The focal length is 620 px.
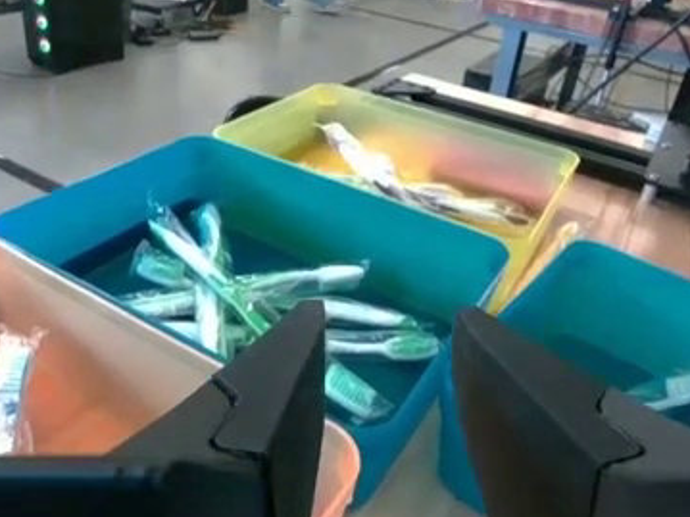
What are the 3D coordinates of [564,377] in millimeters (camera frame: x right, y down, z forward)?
(27, 14, 77)

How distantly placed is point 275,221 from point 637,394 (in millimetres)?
261

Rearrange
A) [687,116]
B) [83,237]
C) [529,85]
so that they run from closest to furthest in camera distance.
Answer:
[83,237], [687,116], [529,85]

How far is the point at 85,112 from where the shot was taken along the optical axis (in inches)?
111.43

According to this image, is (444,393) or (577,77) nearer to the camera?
(444,393)

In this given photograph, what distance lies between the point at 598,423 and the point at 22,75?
366.5cm

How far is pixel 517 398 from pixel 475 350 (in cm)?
1.4

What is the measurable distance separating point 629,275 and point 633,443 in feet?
1.158

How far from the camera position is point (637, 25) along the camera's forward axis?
4.733 feet

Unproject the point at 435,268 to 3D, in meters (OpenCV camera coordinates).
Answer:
(0.058, 0.006, 0.402)

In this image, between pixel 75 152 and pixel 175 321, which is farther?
pixel 75 152

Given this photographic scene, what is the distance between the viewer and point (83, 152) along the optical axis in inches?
97.69

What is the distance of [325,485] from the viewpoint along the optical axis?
0.247 m

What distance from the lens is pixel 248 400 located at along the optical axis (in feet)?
0.232

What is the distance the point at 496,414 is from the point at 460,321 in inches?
0.70

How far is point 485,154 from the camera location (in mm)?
560

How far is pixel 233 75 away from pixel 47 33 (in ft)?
3.177

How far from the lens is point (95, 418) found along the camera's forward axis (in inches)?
12.52

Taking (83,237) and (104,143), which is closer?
(83,237)

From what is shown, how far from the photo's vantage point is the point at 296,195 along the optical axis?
0.440m

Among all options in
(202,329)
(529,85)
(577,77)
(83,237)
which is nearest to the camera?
(202,329)

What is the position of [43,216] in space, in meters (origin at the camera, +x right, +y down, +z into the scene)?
(-0.181, -0.025, 0.368)

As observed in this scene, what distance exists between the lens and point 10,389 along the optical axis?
284 mm
